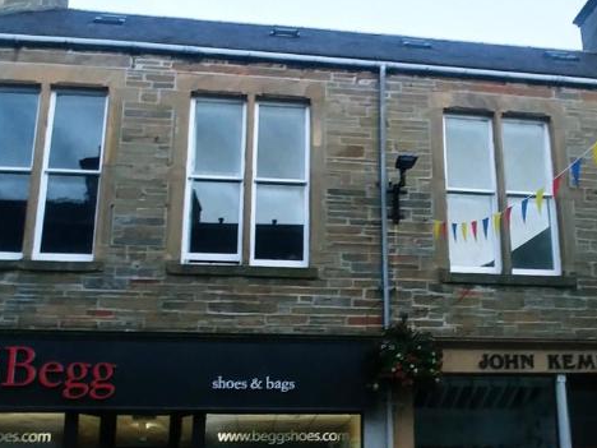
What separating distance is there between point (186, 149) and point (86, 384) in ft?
11.5

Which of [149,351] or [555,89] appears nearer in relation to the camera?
[149,351]

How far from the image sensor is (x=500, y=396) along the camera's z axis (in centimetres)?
1143

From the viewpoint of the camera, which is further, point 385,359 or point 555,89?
point 555,89

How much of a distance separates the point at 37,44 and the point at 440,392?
750 centimetres

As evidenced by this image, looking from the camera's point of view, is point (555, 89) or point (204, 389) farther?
point (555, 89)

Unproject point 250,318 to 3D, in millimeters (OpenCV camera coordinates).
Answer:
(-623, 1269, 11036)

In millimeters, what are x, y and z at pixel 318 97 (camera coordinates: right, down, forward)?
(316, -1849, 12307)

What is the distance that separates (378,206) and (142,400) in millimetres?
4173

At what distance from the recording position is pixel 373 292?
11.3 metres

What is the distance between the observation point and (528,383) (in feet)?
37.5

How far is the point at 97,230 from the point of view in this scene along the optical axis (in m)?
11.4

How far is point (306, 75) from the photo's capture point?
12426mm

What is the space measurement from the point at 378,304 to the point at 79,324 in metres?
3.93

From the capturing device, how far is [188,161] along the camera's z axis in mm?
11843

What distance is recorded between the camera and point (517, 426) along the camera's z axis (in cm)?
1143

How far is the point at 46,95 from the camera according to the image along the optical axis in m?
12.0

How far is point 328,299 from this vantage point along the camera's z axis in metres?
11.2

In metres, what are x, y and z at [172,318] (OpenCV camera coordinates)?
(-1.63, 1.25, 10.98)

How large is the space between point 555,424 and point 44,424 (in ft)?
22.7

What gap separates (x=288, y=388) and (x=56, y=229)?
3.82 metres
